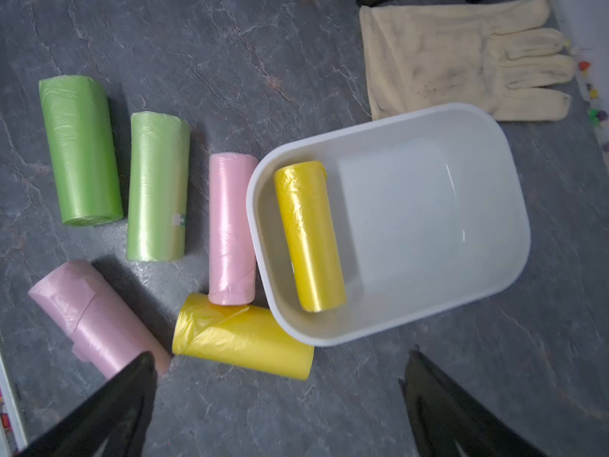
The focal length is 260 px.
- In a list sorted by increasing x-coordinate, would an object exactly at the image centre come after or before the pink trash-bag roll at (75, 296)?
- After
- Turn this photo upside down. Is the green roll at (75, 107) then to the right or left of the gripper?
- Right
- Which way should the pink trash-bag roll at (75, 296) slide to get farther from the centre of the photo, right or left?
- Left
